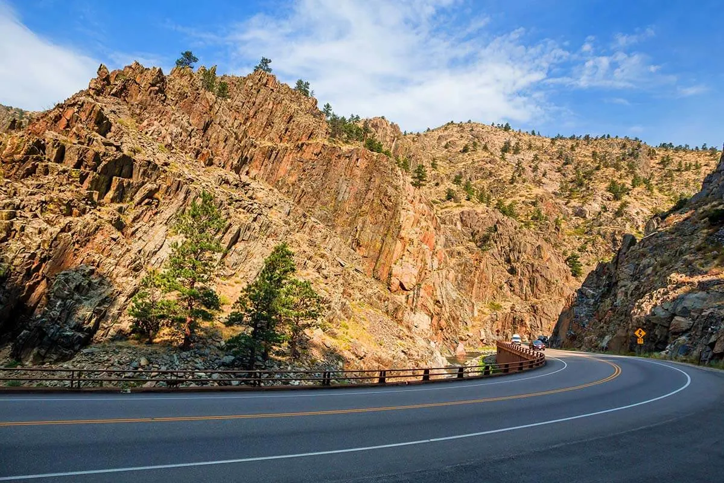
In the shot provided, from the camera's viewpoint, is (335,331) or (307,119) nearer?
(335,331)

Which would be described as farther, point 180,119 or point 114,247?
point 180,119

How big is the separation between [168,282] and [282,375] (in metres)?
10.4

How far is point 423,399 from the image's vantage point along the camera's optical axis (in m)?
14.8

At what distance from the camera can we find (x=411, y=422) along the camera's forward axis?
11180mm

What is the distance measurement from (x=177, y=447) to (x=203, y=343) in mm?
23045

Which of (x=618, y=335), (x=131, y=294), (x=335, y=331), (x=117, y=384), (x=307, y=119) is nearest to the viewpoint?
(x=117, y=384)

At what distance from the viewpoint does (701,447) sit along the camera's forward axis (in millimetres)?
9125

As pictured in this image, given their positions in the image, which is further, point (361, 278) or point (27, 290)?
point (361, 278)

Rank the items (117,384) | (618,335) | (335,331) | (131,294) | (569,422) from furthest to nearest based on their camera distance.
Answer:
1. (618,335)
2. (335,331)
3. (131,294)
4. (117,384)
5. (569,422)

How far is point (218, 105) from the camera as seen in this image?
205ft

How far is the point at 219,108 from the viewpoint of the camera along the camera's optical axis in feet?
205

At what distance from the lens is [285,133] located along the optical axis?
2741 inches

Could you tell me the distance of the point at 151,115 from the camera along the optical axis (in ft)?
174

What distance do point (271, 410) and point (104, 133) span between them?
43.4 meters

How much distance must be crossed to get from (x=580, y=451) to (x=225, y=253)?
1493 inches

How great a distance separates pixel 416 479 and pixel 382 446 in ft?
6.36

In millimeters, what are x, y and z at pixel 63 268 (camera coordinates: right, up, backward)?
(-21879, -1969, -29250)

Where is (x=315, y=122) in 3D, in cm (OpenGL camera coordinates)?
(-875, 2229, -7462)

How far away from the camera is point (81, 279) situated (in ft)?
95.5

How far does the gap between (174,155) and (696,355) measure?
56679mm

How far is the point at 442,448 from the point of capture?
8750 millimetres

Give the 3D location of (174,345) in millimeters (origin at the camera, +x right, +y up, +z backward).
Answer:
(-13268, -7371, -28250)
